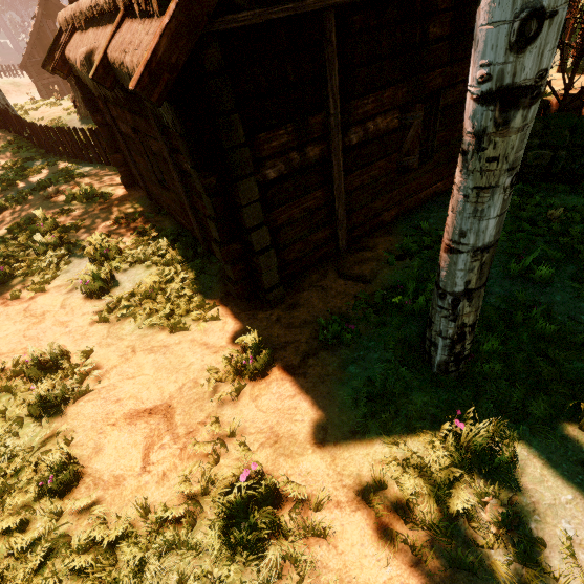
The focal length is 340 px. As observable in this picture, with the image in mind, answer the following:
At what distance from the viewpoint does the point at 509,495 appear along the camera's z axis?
3.09m

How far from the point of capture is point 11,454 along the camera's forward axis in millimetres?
4298

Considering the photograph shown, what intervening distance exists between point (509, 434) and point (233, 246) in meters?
4.25

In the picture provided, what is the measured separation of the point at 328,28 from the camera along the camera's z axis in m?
4.33

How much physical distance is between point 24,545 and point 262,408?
272cm

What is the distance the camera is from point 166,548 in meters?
3.22

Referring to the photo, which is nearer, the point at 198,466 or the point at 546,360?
the point at 198,466

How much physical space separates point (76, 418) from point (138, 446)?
1157 millimetres

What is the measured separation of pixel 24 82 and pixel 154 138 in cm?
5573

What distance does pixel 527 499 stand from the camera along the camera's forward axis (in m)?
3.04

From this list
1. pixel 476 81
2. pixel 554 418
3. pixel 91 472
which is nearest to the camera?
pixel 476 81

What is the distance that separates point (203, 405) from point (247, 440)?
2.78ft

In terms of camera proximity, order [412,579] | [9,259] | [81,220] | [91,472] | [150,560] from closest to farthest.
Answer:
[412,579] → [150,560] → [91,472] → [9,259] → [81,220]

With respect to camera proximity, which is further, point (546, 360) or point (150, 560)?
point (546, 360)

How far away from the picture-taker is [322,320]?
4.92m

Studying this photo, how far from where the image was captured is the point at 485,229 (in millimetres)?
2827

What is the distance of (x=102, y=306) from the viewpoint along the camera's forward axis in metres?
6.33

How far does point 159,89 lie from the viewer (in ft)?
11.5

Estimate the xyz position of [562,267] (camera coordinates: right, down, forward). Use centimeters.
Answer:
(439, -38, 529)

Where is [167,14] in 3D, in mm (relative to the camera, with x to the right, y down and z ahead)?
(-1178, -2632, 3345)

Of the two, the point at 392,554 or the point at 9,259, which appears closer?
the point at 392,554

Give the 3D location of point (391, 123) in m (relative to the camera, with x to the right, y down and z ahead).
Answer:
(1.72, -2.88, 5.81)

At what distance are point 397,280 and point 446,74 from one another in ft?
12.7
